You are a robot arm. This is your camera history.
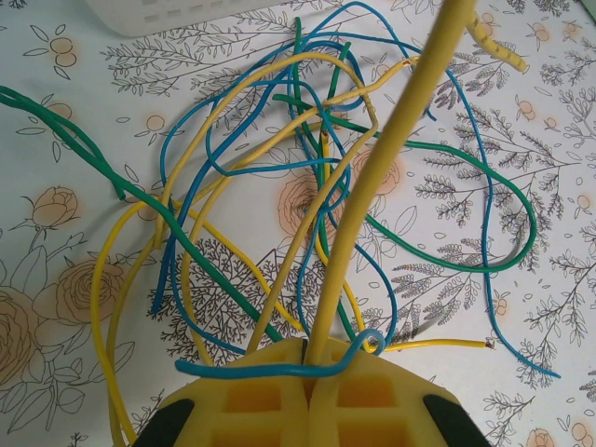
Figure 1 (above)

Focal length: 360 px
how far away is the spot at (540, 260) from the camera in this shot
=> 20.5 cm.
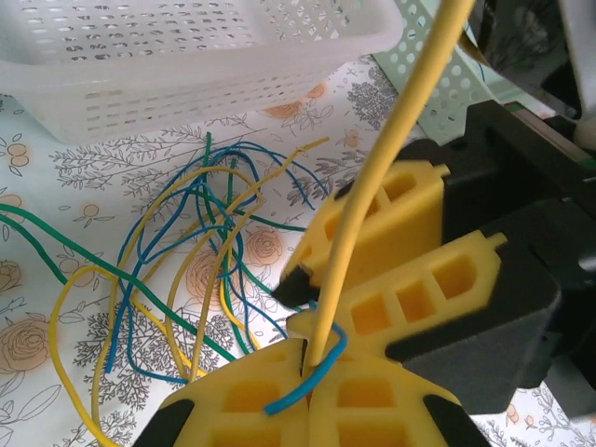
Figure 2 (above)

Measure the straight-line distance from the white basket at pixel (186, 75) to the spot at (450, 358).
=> 15.7 cm.
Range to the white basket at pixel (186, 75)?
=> 16.7 cm.
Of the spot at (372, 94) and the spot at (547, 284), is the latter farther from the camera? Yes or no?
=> No.
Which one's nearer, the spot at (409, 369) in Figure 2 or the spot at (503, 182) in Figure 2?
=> The spot at (409, 369) in Figure 2.
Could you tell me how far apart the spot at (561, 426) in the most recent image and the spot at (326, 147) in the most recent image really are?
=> 30.8 cm.
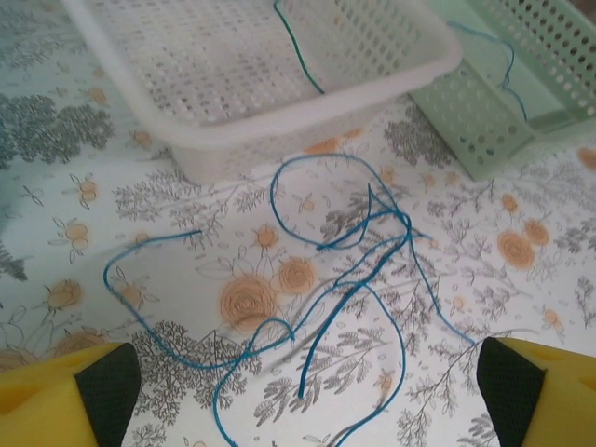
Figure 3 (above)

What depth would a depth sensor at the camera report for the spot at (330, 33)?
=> 37.7 cm.
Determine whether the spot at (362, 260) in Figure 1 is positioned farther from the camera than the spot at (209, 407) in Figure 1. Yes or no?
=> Yes.
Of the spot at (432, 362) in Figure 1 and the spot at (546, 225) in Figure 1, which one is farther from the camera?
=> The spot at (546, 225) in Figure 1.
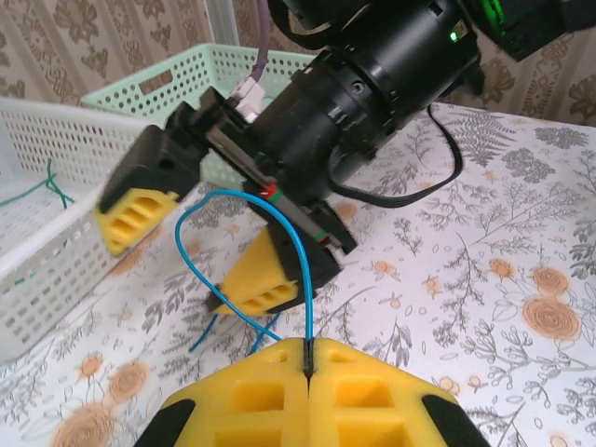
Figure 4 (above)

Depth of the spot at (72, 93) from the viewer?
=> 57.1 cm.
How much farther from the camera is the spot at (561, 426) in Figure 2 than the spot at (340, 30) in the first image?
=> 8.8 cm.
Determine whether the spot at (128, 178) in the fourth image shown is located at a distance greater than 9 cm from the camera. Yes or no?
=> Yes.
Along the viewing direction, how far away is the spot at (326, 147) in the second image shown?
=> 32.3 cm.
